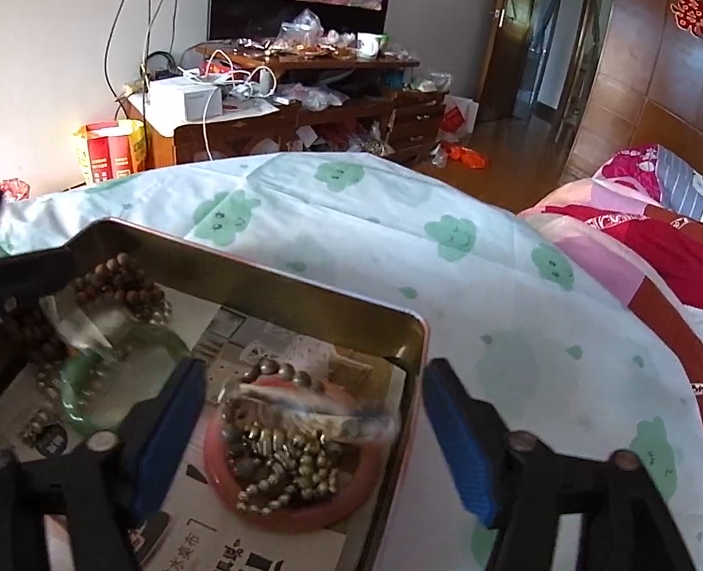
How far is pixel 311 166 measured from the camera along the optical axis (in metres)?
0.359

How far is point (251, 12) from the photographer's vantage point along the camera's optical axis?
1121 millimetres

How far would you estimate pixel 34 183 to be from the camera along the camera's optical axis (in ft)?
3.391

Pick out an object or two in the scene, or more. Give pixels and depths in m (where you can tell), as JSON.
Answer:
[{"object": "cluttered wooden cabinet", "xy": [297, 100], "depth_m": 1.194}, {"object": "shallow metal tin", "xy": [414, 339], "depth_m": 0.188}, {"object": "pink dish", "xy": [341, 503], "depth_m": 0.142}, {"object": "green bangle", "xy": [78, 387]}, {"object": "pink patchwork quilt", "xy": [701, 276]}, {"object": "cloth-covered table", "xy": [480, 264], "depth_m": 0.294}]

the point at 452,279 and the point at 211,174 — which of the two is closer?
the point at 452,279

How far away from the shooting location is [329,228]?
0.297 m

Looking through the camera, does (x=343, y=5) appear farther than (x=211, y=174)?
Yes

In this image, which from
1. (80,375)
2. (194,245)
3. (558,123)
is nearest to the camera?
(80,375)

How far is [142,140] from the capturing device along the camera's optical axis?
1069mm

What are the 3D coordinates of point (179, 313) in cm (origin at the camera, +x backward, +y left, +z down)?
(-21.1, 10.0, 1.7)

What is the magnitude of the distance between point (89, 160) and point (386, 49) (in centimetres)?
129.6

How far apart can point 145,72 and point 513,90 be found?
3356 millimetres

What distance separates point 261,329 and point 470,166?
7.239ft

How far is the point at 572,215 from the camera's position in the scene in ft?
2.231

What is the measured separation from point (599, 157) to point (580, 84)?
181.0 centimetres

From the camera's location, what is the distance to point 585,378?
0.727 ft

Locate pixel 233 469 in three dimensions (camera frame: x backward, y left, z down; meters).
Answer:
(-0.144, 0.047, 0.078)

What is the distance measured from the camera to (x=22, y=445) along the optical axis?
0.408ft
